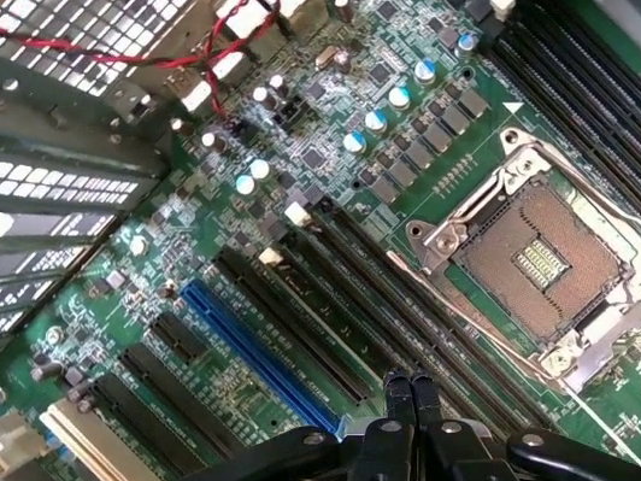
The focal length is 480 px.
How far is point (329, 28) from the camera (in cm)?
20.2
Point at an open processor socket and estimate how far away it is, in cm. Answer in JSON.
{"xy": [537, 258], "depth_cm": 20.2}
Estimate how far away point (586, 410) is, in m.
0.205
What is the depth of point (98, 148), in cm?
16.8
